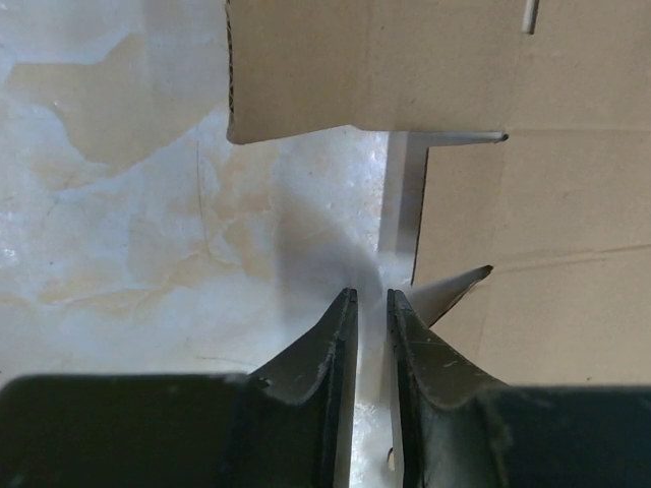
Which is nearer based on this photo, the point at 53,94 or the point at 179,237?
the point at 53,94

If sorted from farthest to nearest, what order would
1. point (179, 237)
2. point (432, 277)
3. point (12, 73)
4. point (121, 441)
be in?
point (432, 277), point (179, 237), point (12, 73), point (121, 441)

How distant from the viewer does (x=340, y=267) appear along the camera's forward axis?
0.485 ft

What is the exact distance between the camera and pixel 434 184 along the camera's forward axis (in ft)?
0.470

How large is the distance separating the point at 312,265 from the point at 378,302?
0.030 metres

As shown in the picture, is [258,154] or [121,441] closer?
[121,441]

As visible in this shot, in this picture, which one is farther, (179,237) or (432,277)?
(432,277)

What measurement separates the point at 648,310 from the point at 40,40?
24.8 cm

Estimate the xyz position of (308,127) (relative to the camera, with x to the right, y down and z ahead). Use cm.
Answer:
(-0.5, -3.3, 12.7)

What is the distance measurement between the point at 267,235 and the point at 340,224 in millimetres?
23

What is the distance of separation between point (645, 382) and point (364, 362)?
0.546 feet

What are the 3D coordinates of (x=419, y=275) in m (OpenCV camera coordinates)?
(0.034, 0.011, 0.155)

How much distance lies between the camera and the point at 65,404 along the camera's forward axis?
0.035m

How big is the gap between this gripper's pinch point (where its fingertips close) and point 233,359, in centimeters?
5.0

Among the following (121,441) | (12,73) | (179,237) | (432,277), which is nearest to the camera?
(121,441)

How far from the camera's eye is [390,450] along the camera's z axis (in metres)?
0.188

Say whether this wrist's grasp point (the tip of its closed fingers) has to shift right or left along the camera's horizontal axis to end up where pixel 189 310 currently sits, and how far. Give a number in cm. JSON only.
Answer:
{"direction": "left", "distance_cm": 5.7}

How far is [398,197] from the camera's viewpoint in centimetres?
14.3

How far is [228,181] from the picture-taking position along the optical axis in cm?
12.8

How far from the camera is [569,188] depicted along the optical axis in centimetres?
15.7

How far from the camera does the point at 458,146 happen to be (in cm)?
14.0

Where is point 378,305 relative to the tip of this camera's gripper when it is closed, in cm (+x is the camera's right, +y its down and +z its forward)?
(0.4, 0.3, 0.9)

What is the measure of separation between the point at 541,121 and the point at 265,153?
0.094 metres

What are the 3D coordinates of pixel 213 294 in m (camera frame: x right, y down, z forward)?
(-0.034, 0.016, 0.140)

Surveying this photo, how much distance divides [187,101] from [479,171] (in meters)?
0.093

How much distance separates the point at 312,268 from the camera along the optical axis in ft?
0.477

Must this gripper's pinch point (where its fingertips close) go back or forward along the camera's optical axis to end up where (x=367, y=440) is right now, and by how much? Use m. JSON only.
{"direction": "forward", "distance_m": 0.034}
